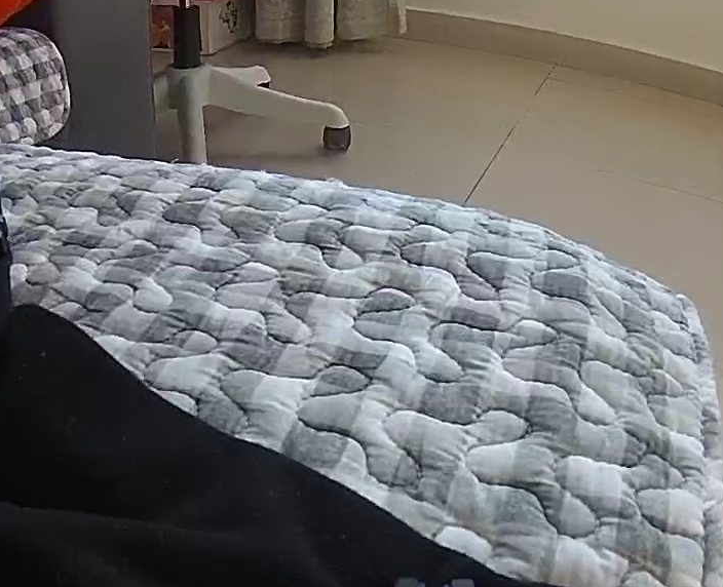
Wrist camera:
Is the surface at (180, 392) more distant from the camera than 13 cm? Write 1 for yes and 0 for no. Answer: 1
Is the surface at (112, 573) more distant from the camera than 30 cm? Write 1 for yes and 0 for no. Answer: 0
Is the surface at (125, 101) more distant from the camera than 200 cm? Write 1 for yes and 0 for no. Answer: 0
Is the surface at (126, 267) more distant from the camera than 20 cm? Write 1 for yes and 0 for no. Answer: 1
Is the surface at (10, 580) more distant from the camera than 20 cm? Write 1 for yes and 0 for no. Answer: 0
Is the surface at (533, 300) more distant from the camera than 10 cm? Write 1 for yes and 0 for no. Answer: 1
